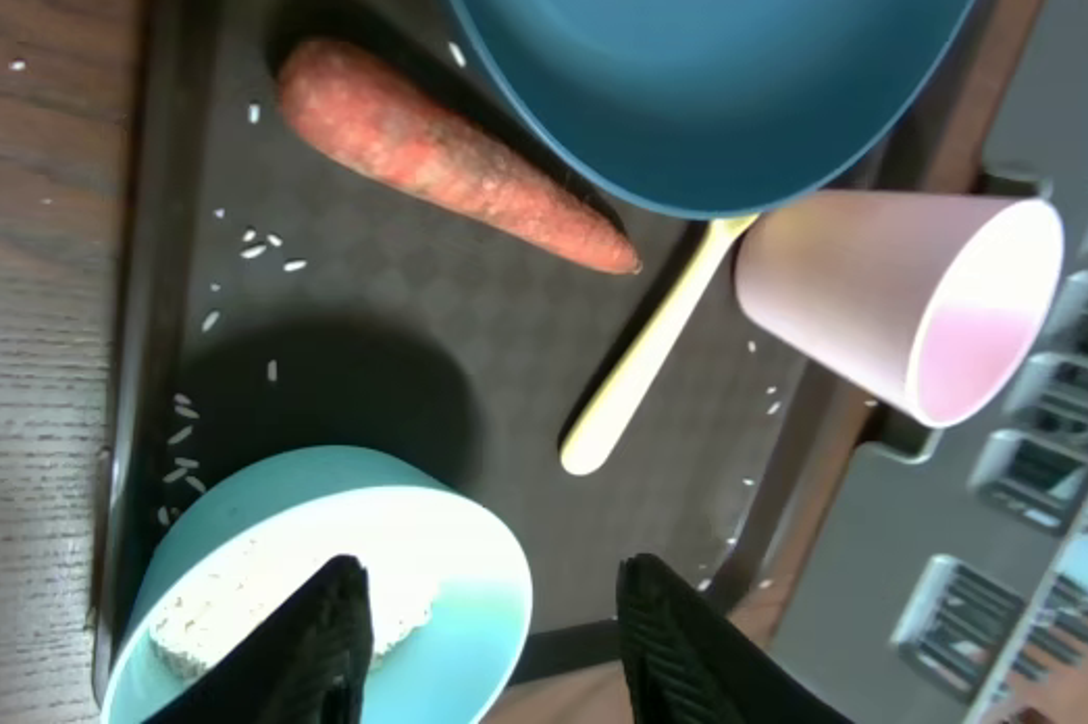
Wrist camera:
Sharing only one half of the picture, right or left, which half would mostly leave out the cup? Left.
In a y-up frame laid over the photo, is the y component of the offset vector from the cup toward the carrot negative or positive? Positive.
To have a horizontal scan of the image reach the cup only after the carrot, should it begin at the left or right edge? Left.
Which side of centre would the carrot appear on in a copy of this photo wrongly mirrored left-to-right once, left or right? Right.
